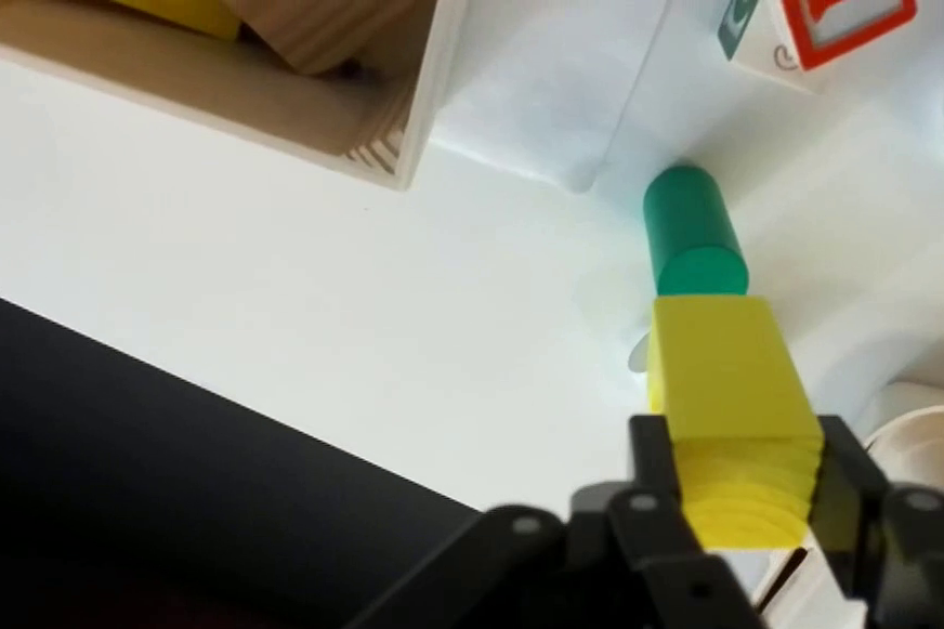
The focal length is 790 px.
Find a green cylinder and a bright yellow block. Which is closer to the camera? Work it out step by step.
Green cylinder: at (695, 250), depth ≈ 23.4 cm
Bright yellow block: at (729, 398), depth ≈ 16.4 cm
Compare the depths: 16.4 < 23.4
Answer: bright yellow block
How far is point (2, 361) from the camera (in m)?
0.624
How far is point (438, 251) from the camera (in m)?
0.301
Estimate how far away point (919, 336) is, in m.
0.330
